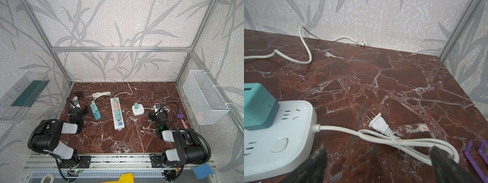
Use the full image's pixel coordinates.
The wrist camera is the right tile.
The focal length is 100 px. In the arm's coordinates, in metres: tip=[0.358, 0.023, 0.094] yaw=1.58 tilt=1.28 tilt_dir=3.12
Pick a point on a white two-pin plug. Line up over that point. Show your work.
White two-pin plug: at (378, 124)
Spot straight below the gripper: (369, 172)
Offset right in the image ≈ 0.013 m
Offset up in the image ≈ 0.065 m
Image right, in the arm's axes = (cos(yaw), sin(yaw)) = (cos(1.58), sin(1.58)) = (-0.009, 1.000)
Image up, in the arm's axes = (-sin(yaw), cos(yaw)) = (-1.000, -0.009)
Move = offset right × image right + offset up × image up = 0.013 × (-0.009, 1.000) + 0.065 × (-1.000, -0.009) = (-0.065, 0.012) m
New position = tip + move = (0.358, 0.023) + (-0.065, 0.012) = (0.293, 0.035) m
Length of the move = √((-0.065)² + 0.012²) = 0.066 m
Already lined up (within 0.02 m)? 0.066 ≥ 0.02, so no
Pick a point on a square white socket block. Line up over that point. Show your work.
Square white socket block: at (275, 139)
Spot straight below the gripper: (369, 172)
Offset right in the image ≈ -0.135 m
Offset up in the image ≈ 0.028 m
Image right, in the arm's axes = (cos(yaw), sin(yaw)) = (cos(1.58), sin(1.58)) = (-0.009, 1.000)
Image up, in the arm's axes = (-sin(yaw), cos(yaw)) = (-1.000, -0.009)
Move = offset right × image right + offset up × image up = -0.135 × (-0.009, 1.000) + 0.028 × (-1.000, -0.009) = (-0.027, -0.135) m
New position = tip + move = (0.358, 0.023) + (-0.027, -0.135) = (0.331, -0.112) m
Length of the move = √((-0.027)² + (-0.135)²) = 0.138 m
Already lined up (within 0.02 m)? 0.138 ≥ 0.02, so no
